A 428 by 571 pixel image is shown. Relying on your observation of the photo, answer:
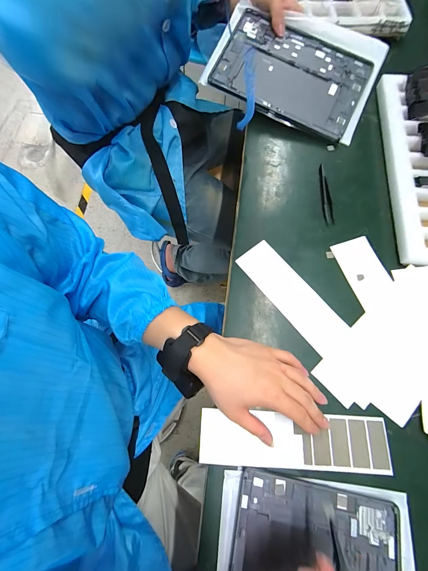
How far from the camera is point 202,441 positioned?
0.31m

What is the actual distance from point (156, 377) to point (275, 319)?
24.3 cm

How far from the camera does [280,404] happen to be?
0.28 m

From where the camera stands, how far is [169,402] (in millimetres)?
457

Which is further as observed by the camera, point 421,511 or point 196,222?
point 196,222

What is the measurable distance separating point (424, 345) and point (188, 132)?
24.39 inches

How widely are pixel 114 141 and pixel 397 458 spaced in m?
0.69

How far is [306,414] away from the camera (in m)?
0.29

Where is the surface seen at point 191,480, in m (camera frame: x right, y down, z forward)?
(-0.067, 0.571, 0.772)

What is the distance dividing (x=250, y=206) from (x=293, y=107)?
8.10 inches

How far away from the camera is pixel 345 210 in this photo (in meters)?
0.41

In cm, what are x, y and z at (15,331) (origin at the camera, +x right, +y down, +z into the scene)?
(-13.9, 3.2, 18.5)

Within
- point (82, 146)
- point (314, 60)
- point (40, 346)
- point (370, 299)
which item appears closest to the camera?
point (40, 346)

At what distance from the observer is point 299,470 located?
29.8 centimetres

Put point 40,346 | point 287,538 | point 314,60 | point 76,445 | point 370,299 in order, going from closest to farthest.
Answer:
point 40,346, point 76,445, point 287,538, point 370,299, point 314,60

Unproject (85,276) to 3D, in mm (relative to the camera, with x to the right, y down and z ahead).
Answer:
(-155, -11, 320)

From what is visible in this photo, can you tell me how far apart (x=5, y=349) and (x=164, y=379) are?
327mm

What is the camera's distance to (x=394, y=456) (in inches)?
11.98

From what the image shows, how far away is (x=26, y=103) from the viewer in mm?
1462

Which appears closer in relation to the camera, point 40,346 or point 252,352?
point 40,346

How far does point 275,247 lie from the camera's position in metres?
0.39

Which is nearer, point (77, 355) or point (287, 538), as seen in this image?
point (77, 355)

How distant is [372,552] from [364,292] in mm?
288
